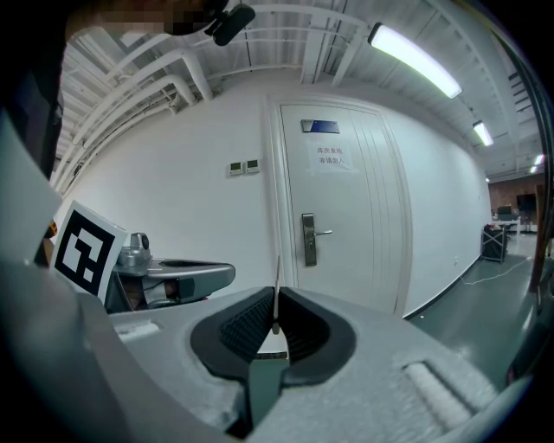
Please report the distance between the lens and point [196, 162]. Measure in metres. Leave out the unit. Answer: 0.771
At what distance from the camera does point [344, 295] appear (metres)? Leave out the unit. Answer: 0.773
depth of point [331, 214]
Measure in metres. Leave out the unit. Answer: 0.778
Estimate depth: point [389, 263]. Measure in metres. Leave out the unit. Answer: 0.769
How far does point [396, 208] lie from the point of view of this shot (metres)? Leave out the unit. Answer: 0.771
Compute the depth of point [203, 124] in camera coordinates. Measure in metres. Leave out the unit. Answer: 0.775
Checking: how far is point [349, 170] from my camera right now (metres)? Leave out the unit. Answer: 0.778
